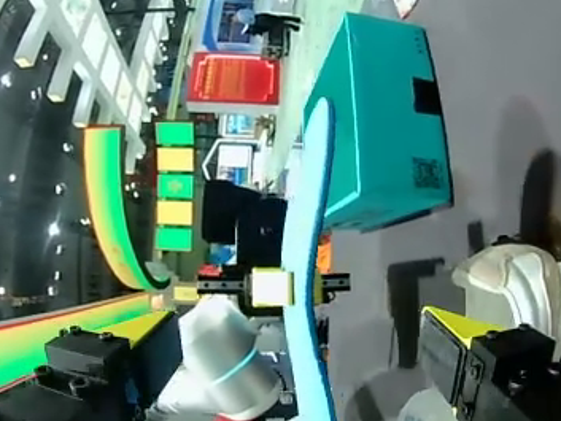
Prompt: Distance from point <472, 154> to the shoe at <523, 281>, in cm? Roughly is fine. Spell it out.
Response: twenty-three centimetres

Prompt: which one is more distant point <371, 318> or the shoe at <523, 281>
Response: point <371, 318>

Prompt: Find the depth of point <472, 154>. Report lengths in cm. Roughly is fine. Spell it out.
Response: thirty-seven centimetres

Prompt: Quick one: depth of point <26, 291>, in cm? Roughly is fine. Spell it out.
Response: five hundred forty-five centimetres

